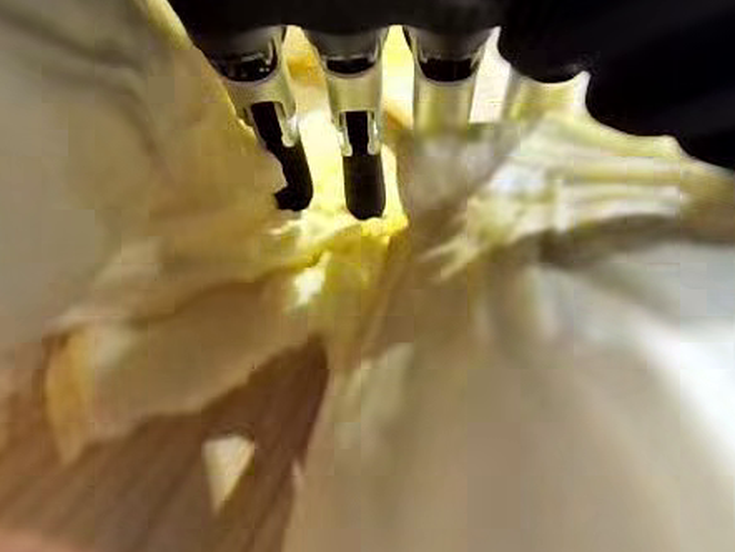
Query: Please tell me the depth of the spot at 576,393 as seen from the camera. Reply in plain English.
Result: 12.2 cm.
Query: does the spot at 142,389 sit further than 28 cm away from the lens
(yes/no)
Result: No.
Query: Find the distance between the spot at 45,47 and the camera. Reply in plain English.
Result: Somewhere near 9.2 cm.
